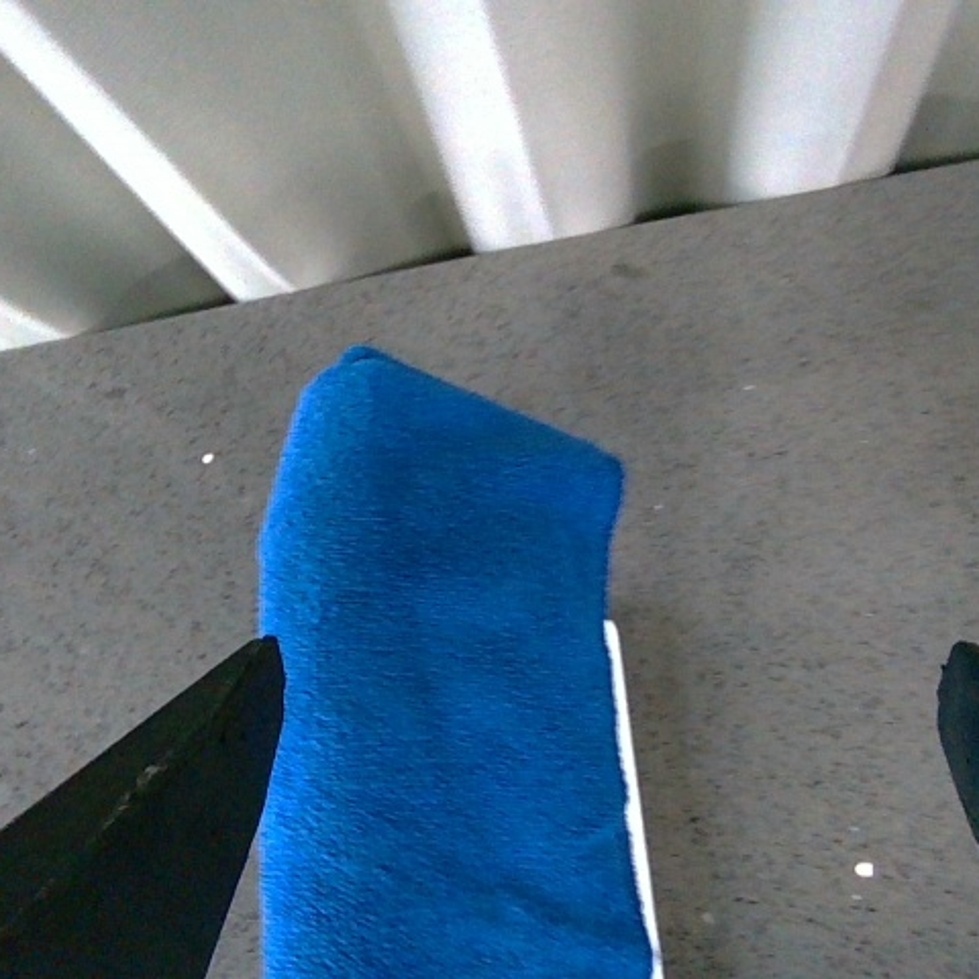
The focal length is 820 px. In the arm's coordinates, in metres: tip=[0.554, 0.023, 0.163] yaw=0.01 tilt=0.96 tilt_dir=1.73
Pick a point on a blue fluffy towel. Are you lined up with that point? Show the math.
Blue fluffy towel: pixel (443, 835)
Where the gripper would land, going straight down: (665, 803)
Error right in the image ≈ -0.051 m
Error up in the image ≈ -0.015 m
Image right, in the arm's axes = (cos(yaw), sin(yaw)) = (cos(0.01), sin(0.01)) = (1.000, 0.010)
Image up, in the arm's axes = (-sin(yaw), cos(yaw)) = (-0.010, 1.000)
Move = error right * image right + error up * image up = -0.051 * (1.000, 0.010) + (-0.015) * (-0.010, 1.000) = (-0.051, -0.016) m
New position = tip + move = (0.554, 0.023) + (-0.051, -0.016) = (0.503, 0.007) m
Length of the move = sqrt((-0.051)^2 + (-0.016)^2) = 0.053 m
Lined up (within 0.02 m)? 0.053 >= 0.02, so no
